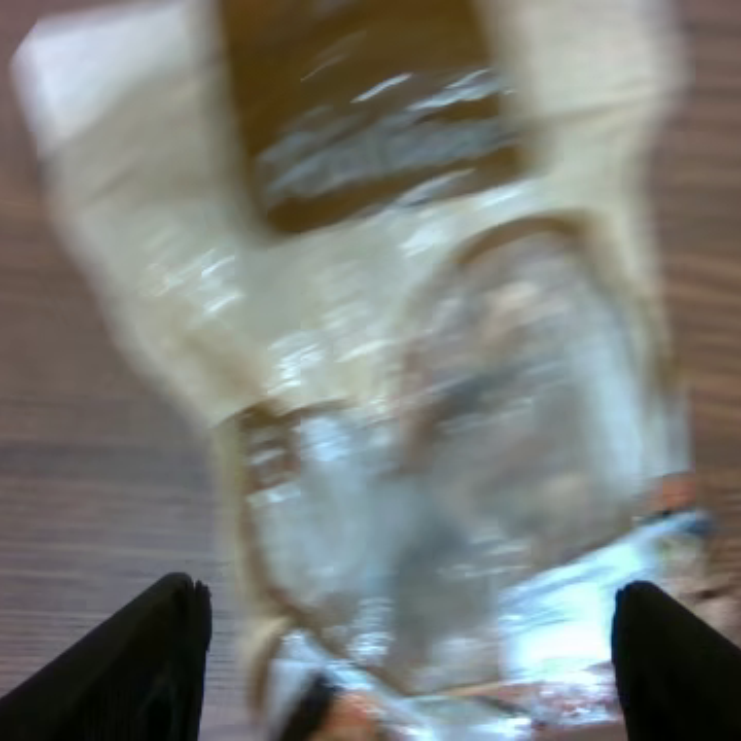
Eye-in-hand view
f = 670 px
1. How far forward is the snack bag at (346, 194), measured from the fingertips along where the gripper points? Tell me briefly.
10.8cm.
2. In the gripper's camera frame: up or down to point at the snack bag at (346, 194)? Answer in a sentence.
Shift up, then it points at the snack bag at (346, 194).
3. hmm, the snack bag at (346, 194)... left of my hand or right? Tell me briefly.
From what I can see, left.
